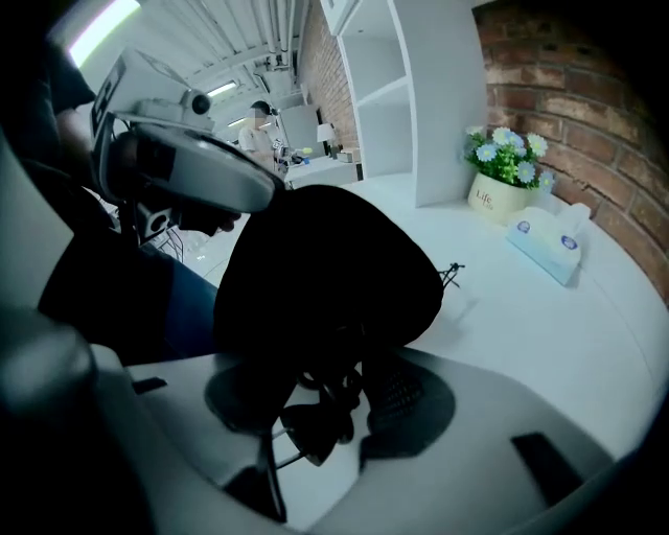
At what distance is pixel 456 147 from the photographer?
9.35 inches

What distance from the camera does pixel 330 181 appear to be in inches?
41.94

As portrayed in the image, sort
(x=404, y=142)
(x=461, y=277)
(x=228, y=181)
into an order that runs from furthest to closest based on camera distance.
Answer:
(x=404, y=142), (x=461, y=277), (x=228, y=181)

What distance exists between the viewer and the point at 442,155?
246 mm

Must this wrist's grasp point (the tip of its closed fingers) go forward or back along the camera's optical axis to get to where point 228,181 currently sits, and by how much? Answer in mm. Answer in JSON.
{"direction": "back", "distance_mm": 42}

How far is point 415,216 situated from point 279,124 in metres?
2.515

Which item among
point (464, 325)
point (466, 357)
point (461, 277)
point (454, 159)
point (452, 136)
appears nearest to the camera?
point (466, 357)

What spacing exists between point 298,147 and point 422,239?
2.478 meters

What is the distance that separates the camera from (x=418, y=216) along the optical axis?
0.966ft

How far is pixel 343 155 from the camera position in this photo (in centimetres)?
105.4

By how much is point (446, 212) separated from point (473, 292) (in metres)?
0.200

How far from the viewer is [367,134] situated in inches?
16.40

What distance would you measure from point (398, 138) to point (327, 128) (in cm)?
138.5

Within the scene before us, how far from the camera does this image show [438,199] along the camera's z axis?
311 mm

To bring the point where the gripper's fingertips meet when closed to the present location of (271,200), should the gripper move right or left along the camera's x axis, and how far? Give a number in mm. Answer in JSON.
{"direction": "left", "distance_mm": 28}

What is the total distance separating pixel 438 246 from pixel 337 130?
1.926m

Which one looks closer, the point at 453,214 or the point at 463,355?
the point at 463,355

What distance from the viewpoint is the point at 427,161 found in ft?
0.827

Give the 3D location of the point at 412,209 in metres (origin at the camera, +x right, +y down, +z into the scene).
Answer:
(0.174, -0.121, 0.319)

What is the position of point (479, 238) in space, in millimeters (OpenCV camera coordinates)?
(247, -43, 211)

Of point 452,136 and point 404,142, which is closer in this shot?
point 452,136

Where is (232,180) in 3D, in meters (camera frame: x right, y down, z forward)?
(-0.050, -0.042, 0.065)

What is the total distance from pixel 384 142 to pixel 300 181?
0.732 m

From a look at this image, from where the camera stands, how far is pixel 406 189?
39.2 cm

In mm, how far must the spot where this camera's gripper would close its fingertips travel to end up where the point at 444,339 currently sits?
126

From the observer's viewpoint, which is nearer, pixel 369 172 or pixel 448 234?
pixel 448 234

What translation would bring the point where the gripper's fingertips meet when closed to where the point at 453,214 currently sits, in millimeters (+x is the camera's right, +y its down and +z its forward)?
(251, -155, 165)
